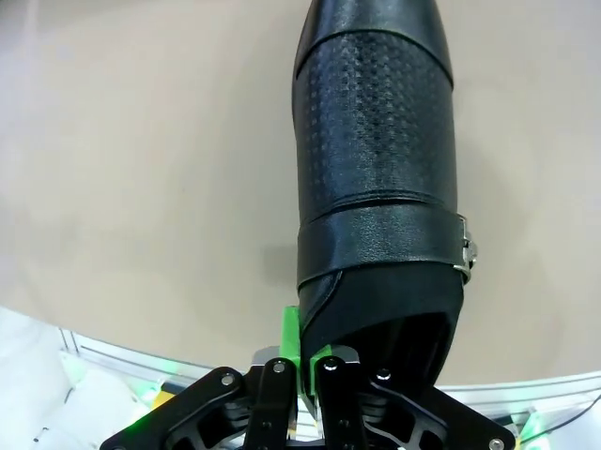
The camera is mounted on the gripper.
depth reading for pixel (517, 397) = 40 cm
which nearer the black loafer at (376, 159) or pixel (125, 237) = the black loafer at (376, 159)
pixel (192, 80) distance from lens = 20 cm
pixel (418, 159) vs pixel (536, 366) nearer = pixel (418, 159)
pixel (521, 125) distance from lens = 18 cm
